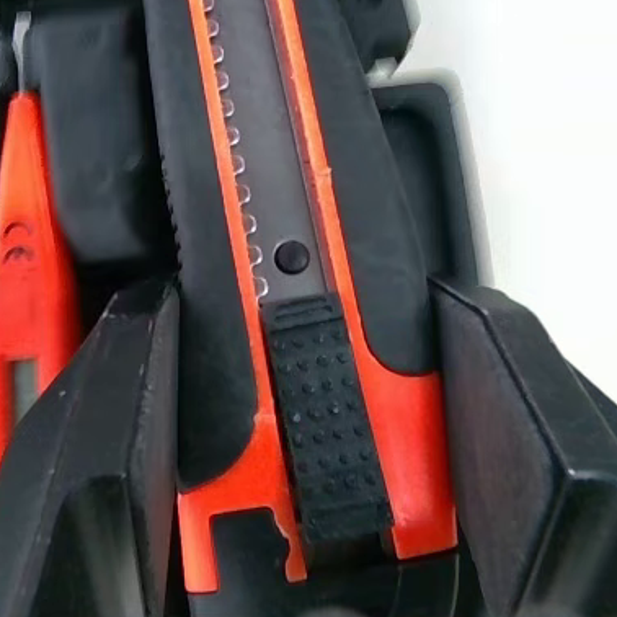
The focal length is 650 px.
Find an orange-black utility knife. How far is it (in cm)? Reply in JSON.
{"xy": [309, 423], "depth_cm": 8.9}
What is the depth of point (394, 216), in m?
0.101
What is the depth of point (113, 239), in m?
0.114
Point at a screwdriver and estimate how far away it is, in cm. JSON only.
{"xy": [30, 332], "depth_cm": 10.9}
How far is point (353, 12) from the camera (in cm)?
11.1
